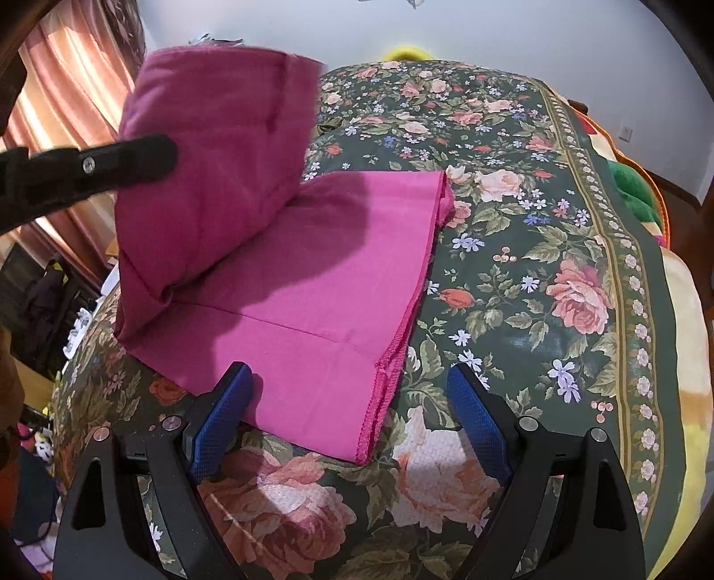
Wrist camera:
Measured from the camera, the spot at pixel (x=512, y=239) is 19.8 cm away.
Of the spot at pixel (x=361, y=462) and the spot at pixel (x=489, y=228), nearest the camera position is the spot at pixel (x=361, y=462).
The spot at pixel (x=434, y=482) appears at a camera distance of 9.4 cm.
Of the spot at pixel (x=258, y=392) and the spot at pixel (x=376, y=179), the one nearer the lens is the spot at pixel (x=258, y=392).
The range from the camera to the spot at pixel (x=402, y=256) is 17.9 cm.
